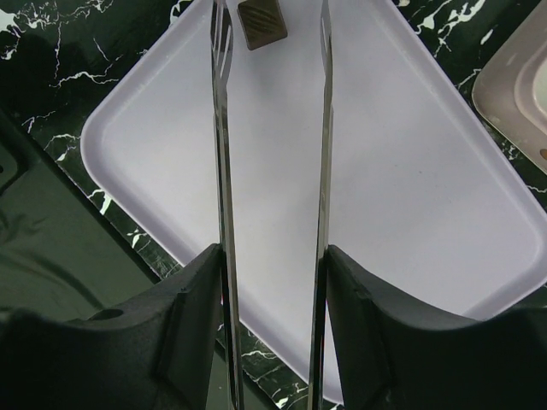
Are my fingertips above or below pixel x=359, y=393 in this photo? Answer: above
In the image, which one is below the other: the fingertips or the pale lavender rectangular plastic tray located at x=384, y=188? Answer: the fingertips
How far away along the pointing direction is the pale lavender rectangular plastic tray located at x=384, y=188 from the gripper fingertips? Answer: 3.4 in
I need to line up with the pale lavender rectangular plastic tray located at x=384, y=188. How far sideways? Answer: 3.1 in to the right
